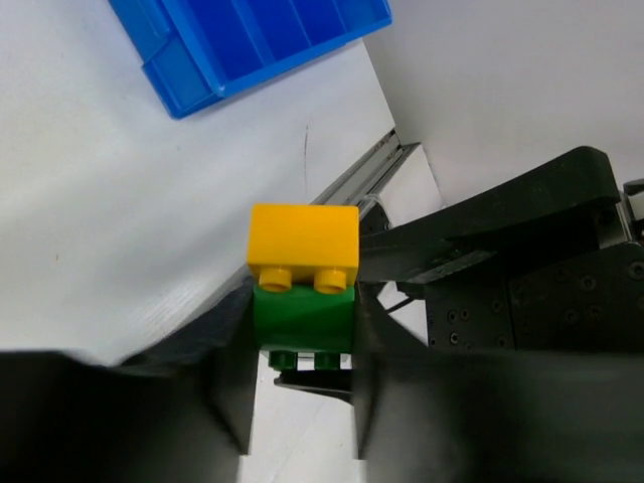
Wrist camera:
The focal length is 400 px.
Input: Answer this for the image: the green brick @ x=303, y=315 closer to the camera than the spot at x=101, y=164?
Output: Yes.
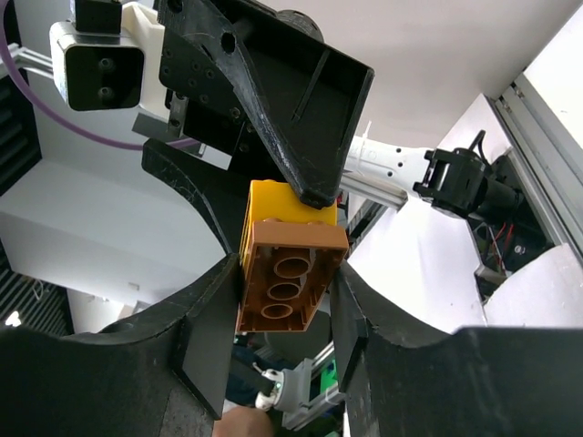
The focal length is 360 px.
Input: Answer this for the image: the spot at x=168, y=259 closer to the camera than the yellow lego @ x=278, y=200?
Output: No.
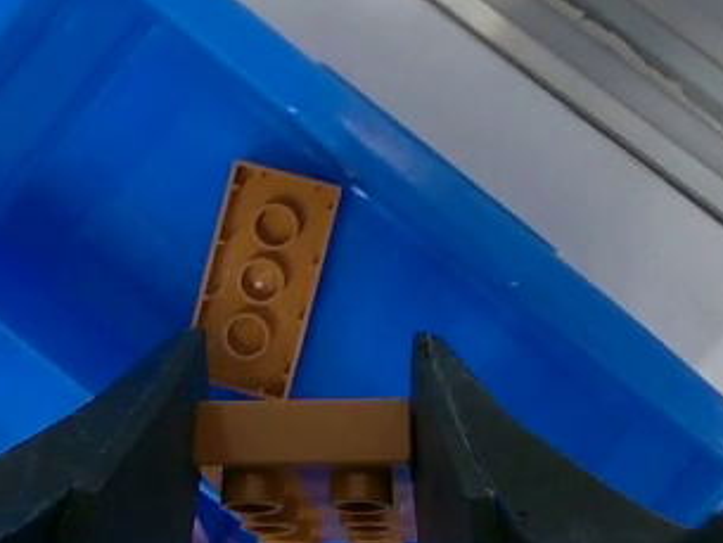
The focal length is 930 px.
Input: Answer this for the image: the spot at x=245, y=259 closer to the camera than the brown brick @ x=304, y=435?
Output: No.
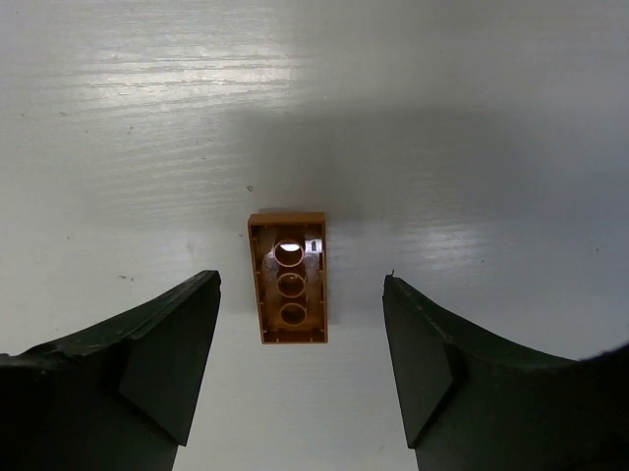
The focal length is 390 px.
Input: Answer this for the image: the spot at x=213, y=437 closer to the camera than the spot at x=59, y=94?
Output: No.
